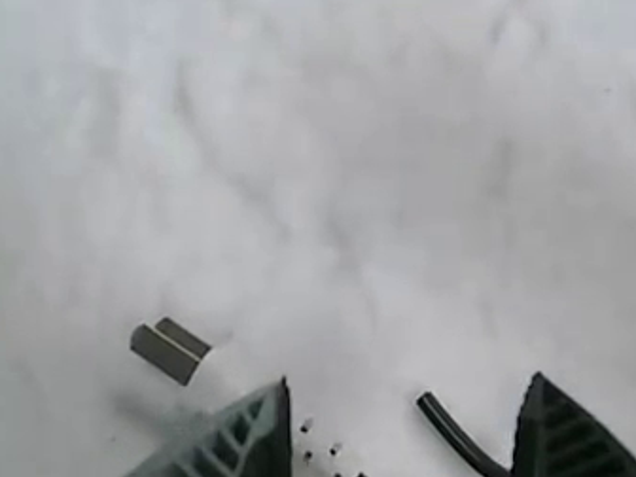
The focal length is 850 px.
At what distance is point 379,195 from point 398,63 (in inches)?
1.28

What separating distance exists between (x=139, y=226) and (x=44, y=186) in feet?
0.09

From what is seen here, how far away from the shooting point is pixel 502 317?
0.18 metres

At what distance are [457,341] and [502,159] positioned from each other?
4.2cm

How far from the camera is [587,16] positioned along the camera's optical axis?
0.632 ft

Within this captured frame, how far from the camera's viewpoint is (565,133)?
187 mm

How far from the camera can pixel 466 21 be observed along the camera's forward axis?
0.653ft

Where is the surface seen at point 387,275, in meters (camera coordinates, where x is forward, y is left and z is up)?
(0.187, -0.015, -0.008)

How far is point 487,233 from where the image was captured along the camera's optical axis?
185 millimetres

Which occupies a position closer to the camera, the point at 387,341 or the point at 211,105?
the point at 387,341

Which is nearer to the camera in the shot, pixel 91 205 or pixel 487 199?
pixel 487 199

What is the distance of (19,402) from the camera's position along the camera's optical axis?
20.0 centimetres

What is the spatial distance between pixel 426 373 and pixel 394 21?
0.274ft

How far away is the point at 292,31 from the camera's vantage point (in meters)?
0.21

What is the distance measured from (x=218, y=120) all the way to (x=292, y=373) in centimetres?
6.4

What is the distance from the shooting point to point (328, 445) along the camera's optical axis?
0.18 metres

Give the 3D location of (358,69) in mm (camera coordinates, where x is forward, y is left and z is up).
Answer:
(202, -10, 40)

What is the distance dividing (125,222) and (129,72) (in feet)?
0.13

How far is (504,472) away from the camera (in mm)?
170

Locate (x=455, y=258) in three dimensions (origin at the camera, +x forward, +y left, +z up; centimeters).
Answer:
(18.5, -3.0, -0.4)

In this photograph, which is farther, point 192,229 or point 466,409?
point 192,229
